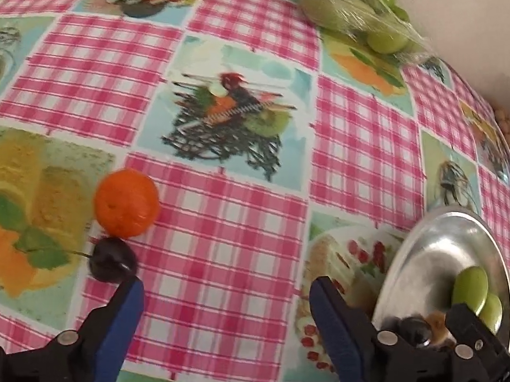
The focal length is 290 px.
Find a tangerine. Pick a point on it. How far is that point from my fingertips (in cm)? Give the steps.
Where the fingertips would meet: pixel (224, 281), depth ≈ 13.1 cm
Tangerine: pixel (126, 200), depth ≈ 13.9 cm
Ahead = object depth - fingertip depth = 13.9 - 13.1 = 0.8 cm
Right of the fingertips ≈ -4.9 cm
Down from the fingertips ≈ -3.8 cm
Straight-line distance = sqrt(ahead^2 + right^2 + down^2) = sqrt(0.8^2 + (-4.9)^2 + (-3.8)^2) = 6.3 cm
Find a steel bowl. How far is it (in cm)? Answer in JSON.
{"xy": [452, 240], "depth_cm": 20.2}
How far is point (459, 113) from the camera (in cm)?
28.6
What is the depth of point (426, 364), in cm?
6.1
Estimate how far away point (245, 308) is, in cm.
16.3
